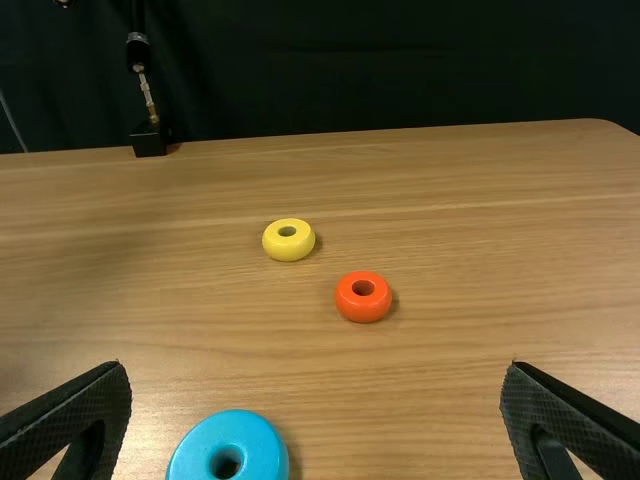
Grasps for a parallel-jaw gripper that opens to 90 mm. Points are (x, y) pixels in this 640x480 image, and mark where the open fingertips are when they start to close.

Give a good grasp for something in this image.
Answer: [[251, 250], [326, 241]]

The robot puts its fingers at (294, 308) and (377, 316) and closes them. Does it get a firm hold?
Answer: No

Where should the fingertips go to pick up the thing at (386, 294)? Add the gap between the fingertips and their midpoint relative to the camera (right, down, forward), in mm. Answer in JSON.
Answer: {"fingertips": [[322, 301], [404, 305]], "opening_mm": 64, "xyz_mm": [38, 48, 302]}

